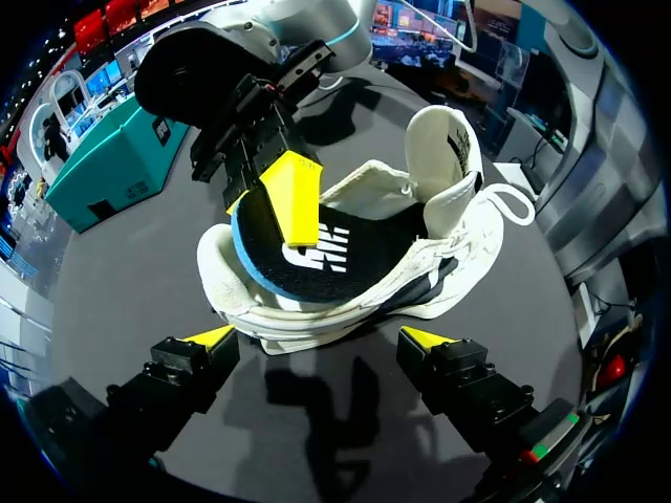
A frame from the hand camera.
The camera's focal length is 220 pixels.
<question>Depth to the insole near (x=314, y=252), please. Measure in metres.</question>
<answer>The insole near (x=314, y=252) lies at roughly 0.105 m from the camera.</answer>
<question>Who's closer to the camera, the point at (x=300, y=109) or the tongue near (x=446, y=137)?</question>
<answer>Of the point at (x=300, y=109) and the tongue near (x=446, y=137), the camera is closer to the tongue near (x=446, y=137).</answer>
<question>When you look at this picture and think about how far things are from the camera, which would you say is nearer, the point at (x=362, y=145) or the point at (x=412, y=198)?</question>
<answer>Of the point at (x=362, y=145) and the point at (x=412, y=198), the shallower in depth is the point at (x=412, y=198).</answer>
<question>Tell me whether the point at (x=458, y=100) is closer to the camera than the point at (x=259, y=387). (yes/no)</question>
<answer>No.</answer>
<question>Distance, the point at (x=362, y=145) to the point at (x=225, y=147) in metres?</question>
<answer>In the real scene, the point at (x=362, y=145) and the point at (x=225, y=147) are separated by 0.256 m, point to point.</answer>
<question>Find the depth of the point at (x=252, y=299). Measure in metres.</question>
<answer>Seen from the camera, the point at (x=252, y=299) lies at a depth of 0.109 m.</answer>
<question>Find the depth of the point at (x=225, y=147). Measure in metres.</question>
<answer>The z-distance from the camera to the point at (x=225, y=147) is 0.123 m.</answer>
